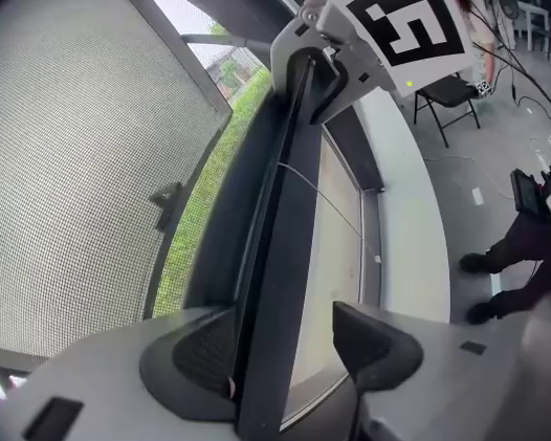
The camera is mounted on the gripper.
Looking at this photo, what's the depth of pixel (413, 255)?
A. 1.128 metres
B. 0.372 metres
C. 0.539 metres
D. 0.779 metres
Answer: C. 0.539 metres
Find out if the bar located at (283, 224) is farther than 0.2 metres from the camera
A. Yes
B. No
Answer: B. No
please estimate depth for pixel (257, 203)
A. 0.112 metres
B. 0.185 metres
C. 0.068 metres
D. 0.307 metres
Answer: A. 0.112 metres
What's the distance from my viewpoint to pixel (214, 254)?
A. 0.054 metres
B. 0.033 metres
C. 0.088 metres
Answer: C. 0.088 metres
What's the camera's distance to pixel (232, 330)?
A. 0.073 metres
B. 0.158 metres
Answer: A. 0.073 metres
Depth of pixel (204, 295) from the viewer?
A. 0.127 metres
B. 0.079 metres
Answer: B. 0.079 metres
